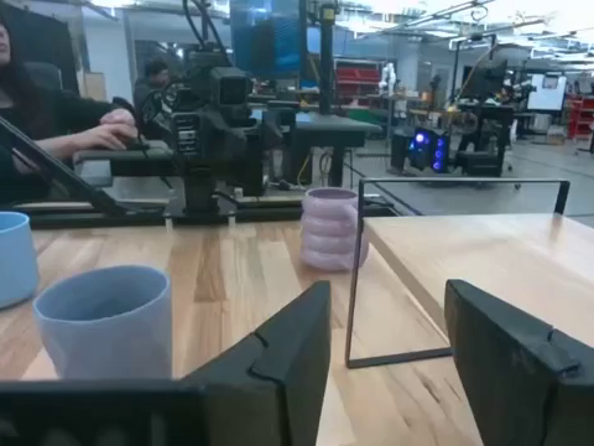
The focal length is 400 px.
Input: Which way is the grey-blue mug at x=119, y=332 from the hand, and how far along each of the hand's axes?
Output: I'd say 167 mm left, 107 mm down and 131 mm forward.
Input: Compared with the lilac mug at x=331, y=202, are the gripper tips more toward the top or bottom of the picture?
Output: The gripper tips are closer to the bottom edge than the lilac mug at x=331, y=202.
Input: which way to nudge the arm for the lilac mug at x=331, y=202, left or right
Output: Left, that's it.
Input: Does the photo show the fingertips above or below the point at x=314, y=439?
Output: The fingertips appear above the point at x=314, y=439 in the photo.
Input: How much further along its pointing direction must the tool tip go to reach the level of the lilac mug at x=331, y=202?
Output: Looks like 415 mm.
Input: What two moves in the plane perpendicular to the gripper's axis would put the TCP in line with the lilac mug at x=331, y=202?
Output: In the end effector's frame, pointing the fingers straight at the lilac mug at x=331, y=202 calls for a shift of 38 mm left and 103 mm down.
